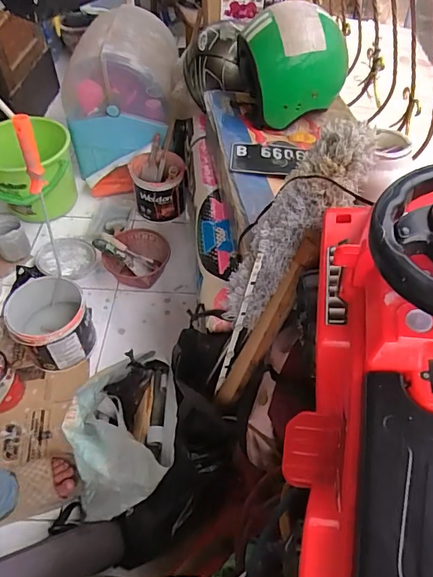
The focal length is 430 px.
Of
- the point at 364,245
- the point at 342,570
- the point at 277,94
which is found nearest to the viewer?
the point at 342,570

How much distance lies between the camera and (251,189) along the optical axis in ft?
2.907

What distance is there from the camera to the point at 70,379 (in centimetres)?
118.6

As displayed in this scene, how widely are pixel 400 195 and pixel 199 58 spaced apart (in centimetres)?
96.5

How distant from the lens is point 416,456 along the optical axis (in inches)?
15.15

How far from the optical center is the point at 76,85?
1476 millimetres

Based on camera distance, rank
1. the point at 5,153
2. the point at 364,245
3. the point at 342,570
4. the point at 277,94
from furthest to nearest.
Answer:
the point at 5,153 > the point at 277,94 > the point at 364,245 > the point at 342,570

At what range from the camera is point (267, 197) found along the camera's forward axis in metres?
0.874

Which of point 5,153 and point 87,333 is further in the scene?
point 5,153

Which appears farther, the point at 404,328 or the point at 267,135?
the point at 267,135

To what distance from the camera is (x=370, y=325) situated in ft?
1.525

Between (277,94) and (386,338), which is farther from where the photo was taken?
(277,94)

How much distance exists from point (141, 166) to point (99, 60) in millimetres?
357

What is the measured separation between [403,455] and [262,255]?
39.8 centimetres

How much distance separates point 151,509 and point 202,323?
36.2 cm

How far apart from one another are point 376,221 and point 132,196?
1.275 meters

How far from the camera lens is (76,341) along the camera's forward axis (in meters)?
1.120

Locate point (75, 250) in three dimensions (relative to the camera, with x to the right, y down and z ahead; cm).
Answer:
(-46.1, -12.9, 143.7)

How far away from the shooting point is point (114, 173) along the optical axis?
61.64 inches

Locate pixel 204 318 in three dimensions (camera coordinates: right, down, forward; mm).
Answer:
(-23, 61, 900)

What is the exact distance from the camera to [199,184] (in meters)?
1.168

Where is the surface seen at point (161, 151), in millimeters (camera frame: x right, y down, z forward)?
(-194, -482, 1488)

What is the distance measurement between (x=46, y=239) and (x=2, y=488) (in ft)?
2.666
